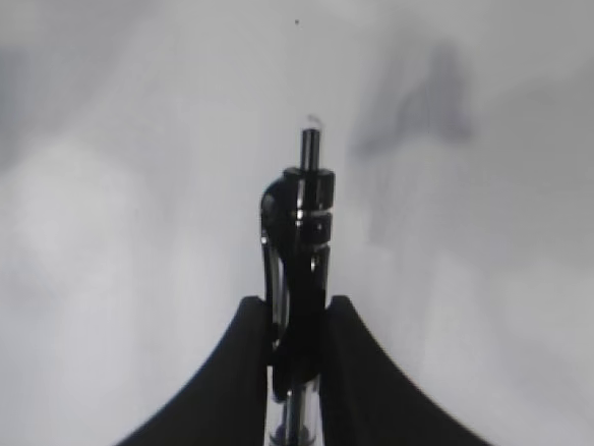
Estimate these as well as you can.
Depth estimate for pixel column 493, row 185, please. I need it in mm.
Around 168 mm.

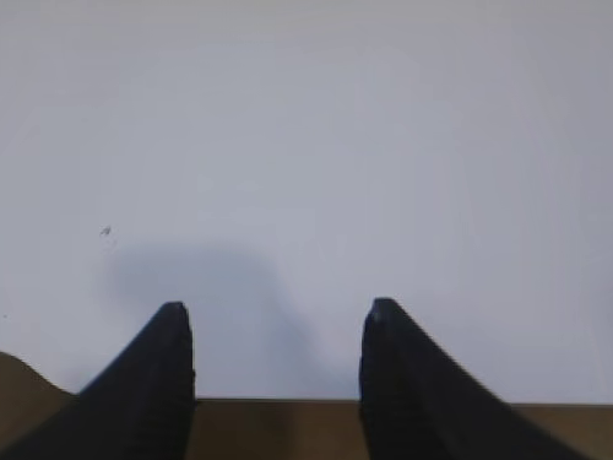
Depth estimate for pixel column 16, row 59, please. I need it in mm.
Around 411 mm.

